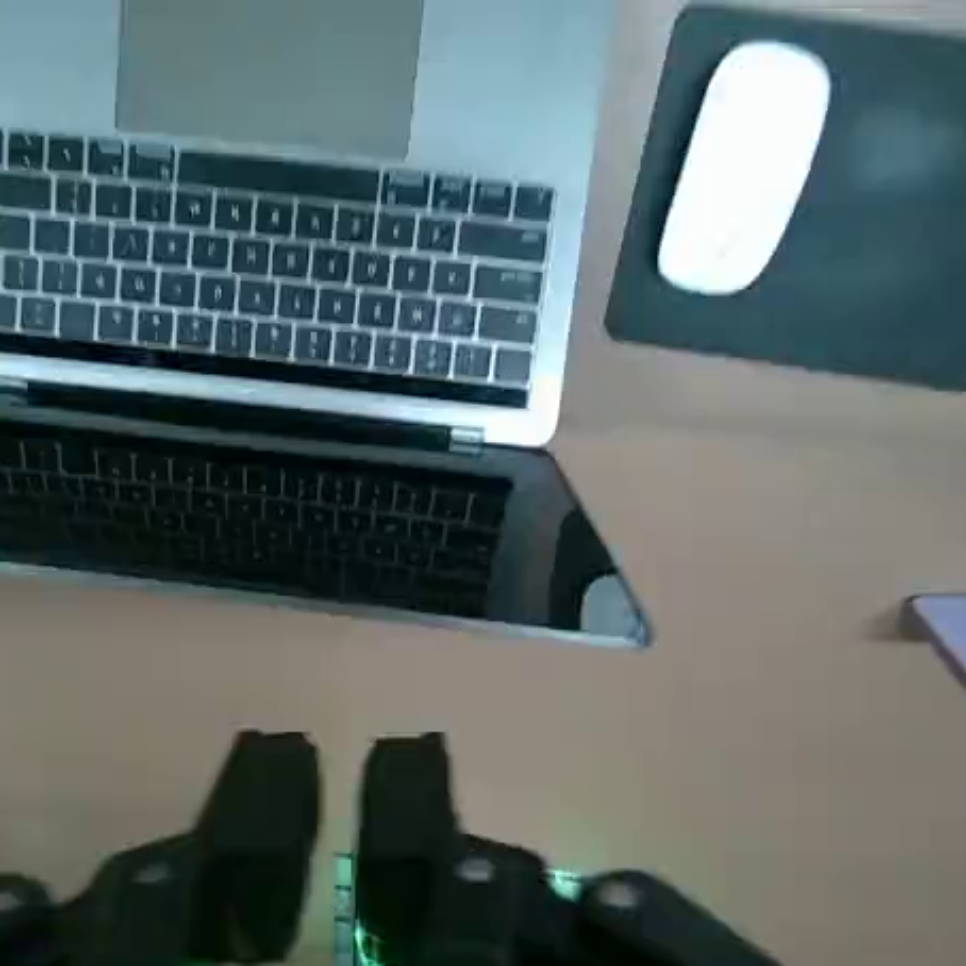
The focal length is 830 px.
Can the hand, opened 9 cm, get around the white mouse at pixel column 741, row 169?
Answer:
yes
